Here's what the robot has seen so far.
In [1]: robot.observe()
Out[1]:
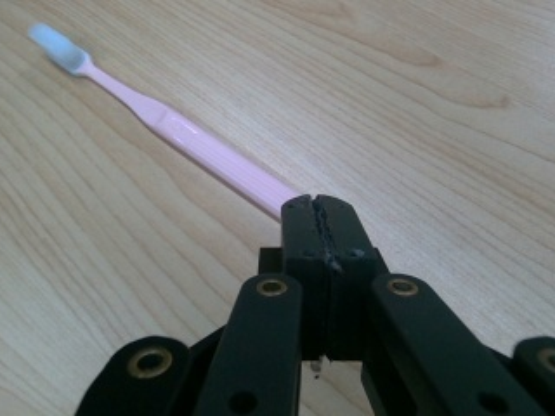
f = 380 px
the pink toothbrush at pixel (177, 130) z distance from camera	17.0 centimetres.
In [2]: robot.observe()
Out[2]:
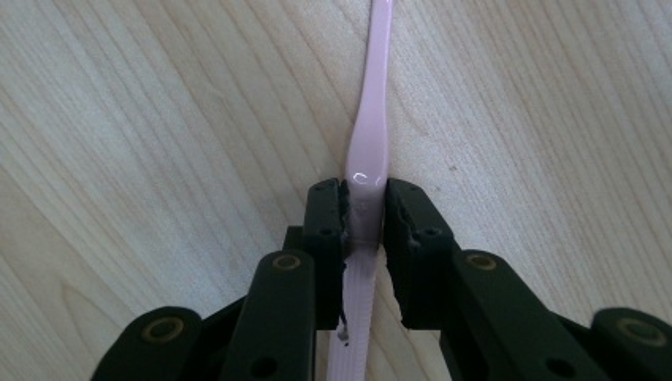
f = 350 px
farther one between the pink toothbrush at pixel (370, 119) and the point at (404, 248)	The pink toothbrush at pixel (370, 119).
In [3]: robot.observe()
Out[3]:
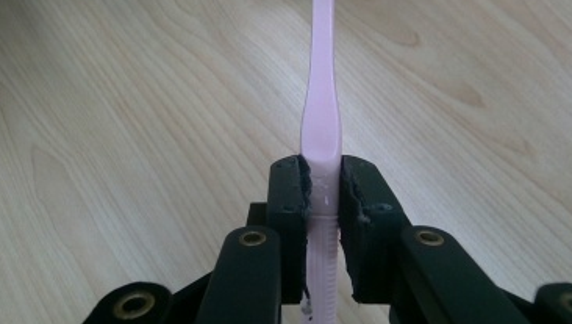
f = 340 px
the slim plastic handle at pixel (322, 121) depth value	8.8 centimetres.
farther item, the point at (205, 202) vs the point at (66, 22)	The point at (66, 22).
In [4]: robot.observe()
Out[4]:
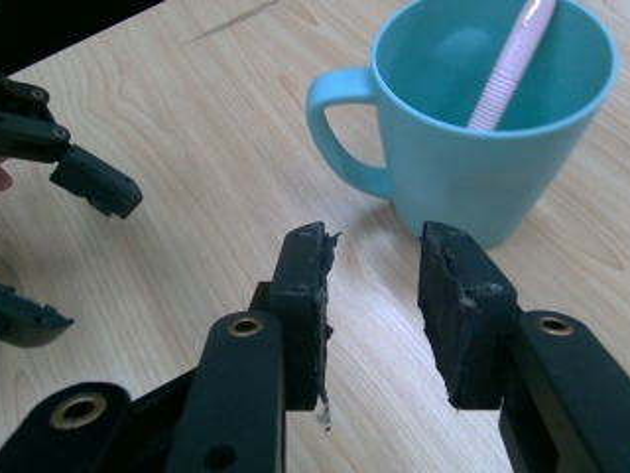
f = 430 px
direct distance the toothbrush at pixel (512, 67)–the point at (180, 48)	27.4 centimetres.
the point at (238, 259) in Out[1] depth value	15.0 centimetres.
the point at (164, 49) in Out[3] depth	21.8 centimetres.
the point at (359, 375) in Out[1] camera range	12.9 centimetres.
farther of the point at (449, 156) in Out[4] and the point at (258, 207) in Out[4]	The point at (258, 207) in Out[4].
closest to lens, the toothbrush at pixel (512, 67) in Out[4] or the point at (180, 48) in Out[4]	The toothbrush at pixel (512, 67) in Out[4].
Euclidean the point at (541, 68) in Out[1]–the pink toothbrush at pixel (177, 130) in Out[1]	15.7 centimetres.
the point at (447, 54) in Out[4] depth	20.0 centimetres.
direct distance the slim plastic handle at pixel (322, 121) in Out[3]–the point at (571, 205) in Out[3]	15.9 centimetres.
